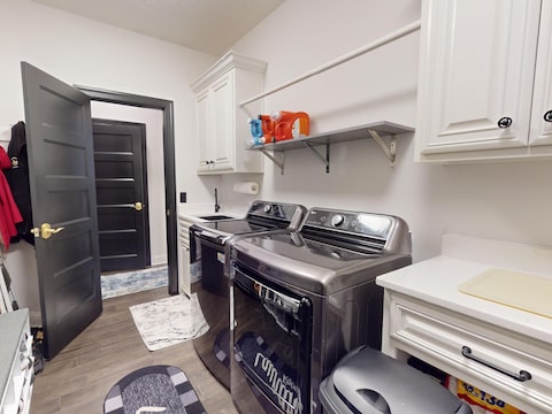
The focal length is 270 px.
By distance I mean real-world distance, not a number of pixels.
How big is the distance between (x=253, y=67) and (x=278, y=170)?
964 mm

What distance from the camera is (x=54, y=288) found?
1899 mm

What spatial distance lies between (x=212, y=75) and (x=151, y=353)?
8.09ft

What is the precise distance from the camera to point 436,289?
97cm

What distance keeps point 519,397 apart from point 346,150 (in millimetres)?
1363

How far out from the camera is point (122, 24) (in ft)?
8.16

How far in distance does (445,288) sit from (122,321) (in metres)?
2.61

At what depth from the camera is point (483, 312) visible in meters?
0.81

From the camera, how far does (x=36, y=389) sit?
62.2 inches

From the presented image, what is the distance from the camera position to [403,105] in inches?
59.0

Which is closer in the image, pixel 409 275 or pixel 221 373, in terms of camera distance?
pixel 409 275

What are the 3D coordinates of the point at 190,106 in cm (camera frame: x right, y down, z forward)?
(-100, -116, 304)

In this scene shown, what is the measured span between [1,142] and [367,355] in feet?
9.81

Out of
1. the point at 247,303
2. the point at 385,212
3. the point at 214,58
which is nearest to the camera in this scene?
the point at 247,303

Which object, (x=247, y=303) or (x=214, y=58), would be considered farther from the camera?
(x=214, y=58)

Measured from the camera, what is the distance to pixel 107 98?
2501 millimetres

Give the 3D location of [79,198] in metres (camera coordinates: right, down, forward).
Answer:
(-1.72, -0.08, 2.23)

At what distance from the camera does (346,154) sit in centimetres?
180

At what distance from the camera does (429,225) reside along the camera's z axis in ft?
4.75

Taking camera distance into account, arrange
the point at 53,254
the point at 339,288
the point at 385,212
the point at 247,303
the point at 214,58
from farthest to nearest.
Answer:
the point at 214,58, the point at 53,254, the point at 385,212, the point at 247,303, the point at 339,288

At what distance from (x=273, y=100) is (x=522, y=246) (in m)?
1.91

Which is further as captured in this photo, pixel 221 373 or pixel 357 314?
pixel 221 373

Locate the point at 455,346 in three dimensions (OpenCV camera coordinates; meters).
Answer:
(0.56, 0.44, 0.89)
